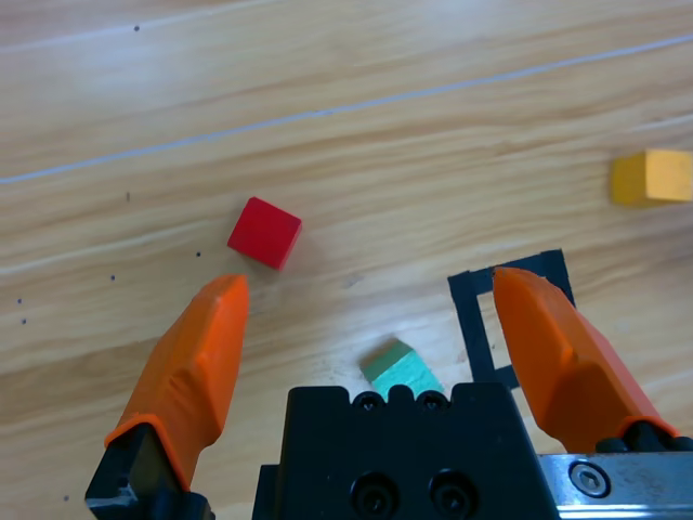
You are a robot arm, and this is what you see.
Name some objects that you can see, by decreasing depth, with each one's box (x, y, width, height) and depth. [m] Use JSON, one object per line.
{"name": "yellow block", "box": [612, 150, 81, 57], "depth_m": 0.325}
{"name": "green block", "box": [362, 341, 81, 58], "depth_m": 0.300}
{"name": "red cube", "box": [227, 197, 75, 73], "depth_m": 0.297}

